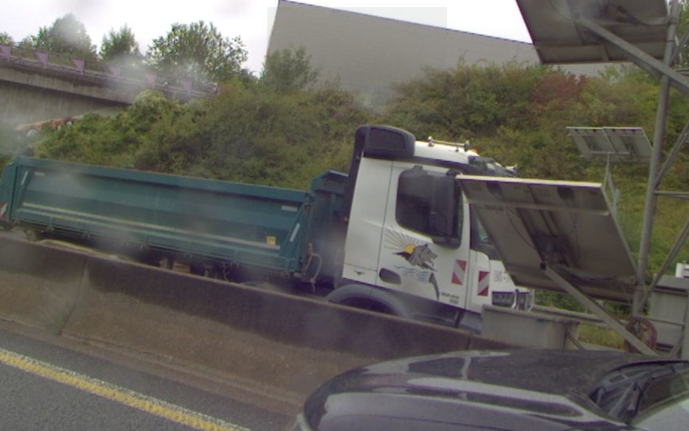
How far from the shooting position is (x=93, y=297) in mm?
7516

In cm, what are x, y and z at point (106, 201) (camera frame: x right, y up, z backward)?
(-372, 21, -1203)

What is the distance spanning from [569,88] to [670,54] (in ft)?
108

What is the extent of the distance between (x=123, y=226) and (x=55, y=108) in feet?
131

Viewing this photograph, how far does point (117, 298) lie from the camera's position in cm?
735

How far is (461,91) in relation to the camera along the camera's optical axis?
4005 cm

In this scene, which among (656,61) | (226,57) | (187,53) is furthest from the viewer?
(226,57)

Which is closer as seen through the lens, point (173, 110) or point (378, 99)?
point (173, 110)

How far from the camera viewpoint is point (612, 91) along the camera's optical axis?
123 feet

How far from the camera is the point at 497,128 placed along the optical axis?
4017 cm

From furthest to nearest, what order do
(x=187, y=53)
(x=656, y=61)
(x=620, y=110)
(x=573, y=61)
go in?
(x=187, y=53), (x=620, y=110), (x=573, y=61), (x=656, y=61)

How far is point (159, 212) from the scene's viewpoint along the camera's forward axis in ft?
37.8

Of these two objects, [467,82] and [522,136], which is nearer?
[522,136]

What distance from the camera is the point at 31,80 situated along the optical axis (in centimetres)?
4706

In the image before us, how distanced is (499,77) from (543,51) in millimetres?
34615

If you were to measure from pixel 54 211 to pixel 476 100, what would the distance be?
29516mm

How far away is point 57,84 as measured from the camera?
47290 mm

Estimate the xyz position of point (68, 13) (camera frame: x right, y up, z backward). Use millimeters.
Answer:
(-23915, 16772, -66138)

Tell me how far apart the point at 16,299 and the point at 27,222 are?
548cm

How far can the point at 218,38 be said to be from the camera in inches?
2489

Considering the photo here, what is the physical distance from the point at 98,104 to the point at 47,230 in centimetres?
3805

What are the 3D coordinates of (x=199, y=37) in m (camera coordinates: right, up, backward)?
(-12.17, 14.25, -64.09)

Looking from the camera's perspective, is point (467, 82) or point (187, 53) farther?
point (187, 53)
